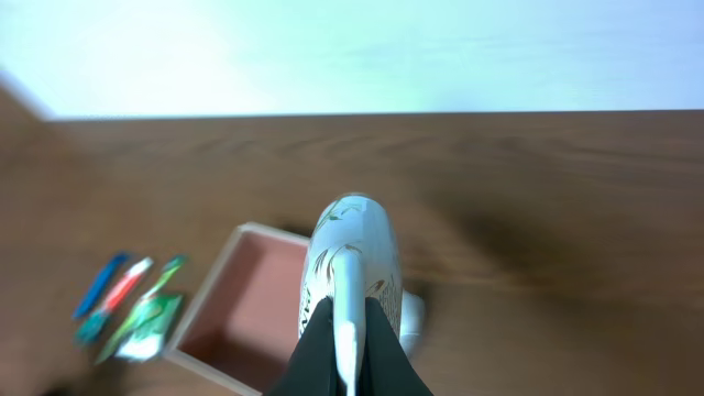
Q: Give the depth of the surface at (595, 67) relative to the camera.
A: approx. 56.8 cm
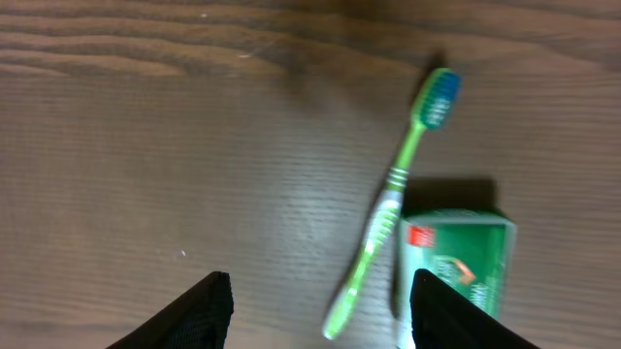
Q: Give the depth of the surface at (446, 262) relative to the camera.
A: approx. 16.5 cm
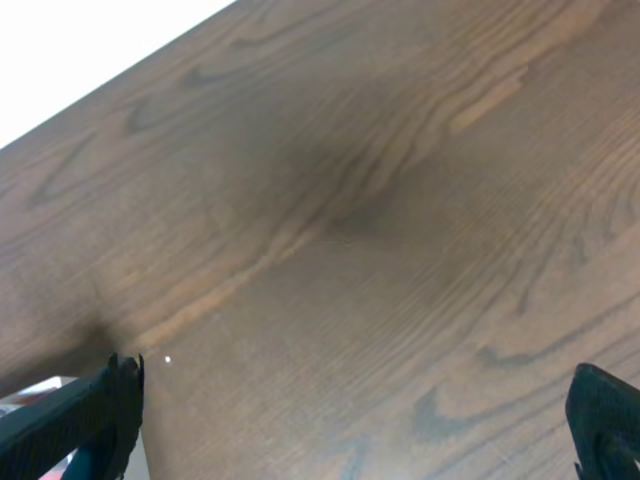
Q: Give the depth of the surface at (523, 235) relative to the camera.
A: approx. 39.5 cm
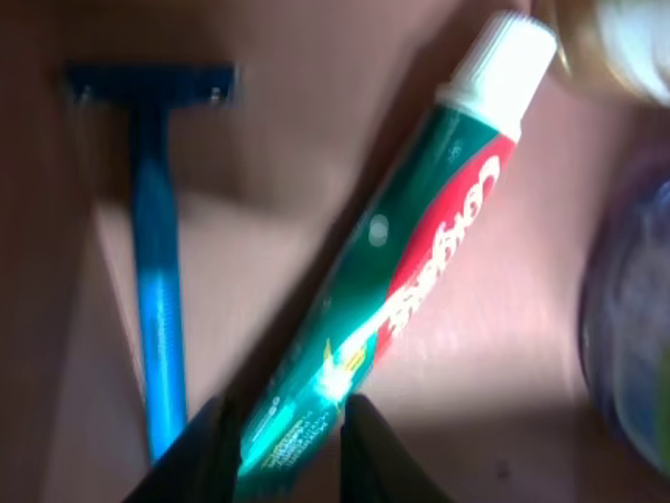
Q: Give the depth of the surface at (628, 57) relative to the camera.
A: approx. 11.3 cm
